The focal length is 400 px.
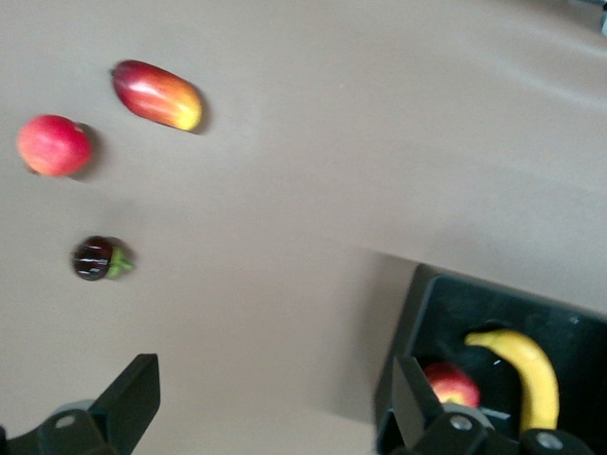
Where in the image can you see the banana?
[531, 370]

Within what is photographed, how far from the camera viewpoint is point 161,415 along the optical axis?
604mm

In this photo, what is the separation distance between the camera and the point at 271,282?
566 millimetres

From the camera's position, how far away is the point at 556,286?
21.44 inches

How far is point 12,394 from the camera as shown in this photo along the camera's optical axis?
2.011ft

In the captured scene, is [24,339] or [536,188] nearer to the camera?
[536,188]

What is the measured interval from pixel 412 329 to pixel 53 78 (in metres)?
0.579

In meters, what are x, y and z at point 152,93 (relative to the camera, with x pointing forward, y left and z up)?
(0.485, 0.186, 0.164)

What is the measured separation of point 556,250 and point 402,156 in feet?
0.805

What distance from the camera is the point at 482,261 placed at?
0.545 meters

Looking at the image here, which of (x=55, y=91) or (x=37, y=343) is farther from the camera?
(x=37, y=343)

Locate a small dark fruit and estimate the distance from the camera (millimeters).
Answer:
[98, 258], 525 millimeters

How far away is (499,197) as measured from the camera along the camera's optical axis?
1.745ft

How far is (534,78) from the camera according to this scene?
510 millimetres

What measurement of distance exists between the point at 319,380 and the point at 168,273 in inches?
10.60

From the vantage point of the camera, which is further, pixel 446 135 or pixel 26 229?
pixel 26 229

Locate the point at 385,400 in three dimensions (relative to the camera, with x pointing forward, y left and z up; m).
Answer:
(0.500, -0.103, -0.217)

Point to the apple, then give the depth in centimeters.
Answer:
[452,385], 50.7 centimeters

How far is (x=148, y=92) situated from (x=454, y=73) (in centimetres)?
38.9

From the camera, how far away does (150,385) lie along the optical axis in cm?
14.3

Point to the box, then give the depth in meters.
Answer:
[413, 326], 0.461 meters
